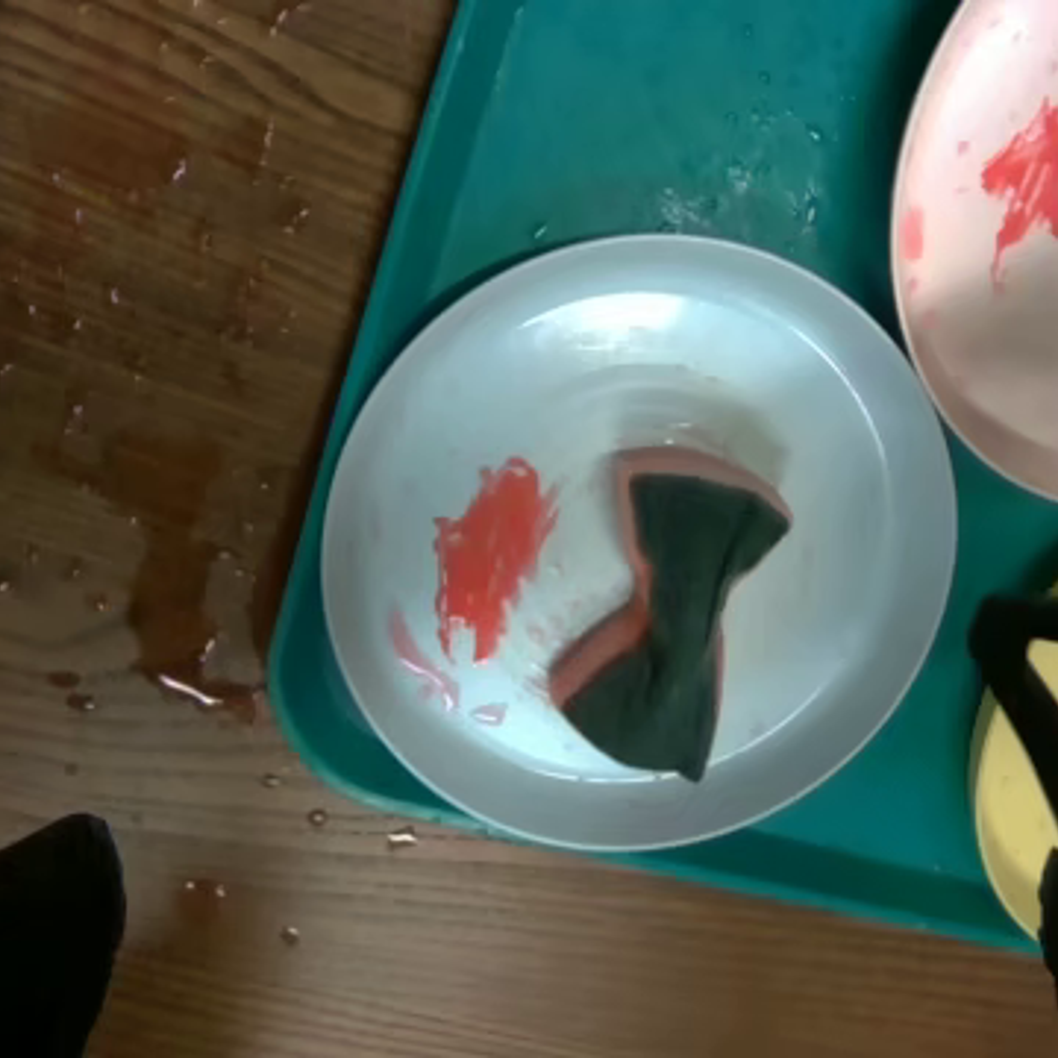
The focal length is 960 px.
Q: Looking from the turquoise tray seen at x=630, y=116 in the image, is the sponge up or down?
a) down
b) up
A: a) down
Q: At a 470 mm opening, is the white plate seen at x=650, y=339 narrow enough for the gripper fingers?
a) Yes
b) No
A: a) Yes
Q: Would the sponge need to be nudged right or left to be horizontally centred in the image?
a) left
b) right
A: a) left
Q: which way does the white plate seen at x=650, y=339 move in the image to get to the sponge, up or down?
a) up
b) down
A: b) down
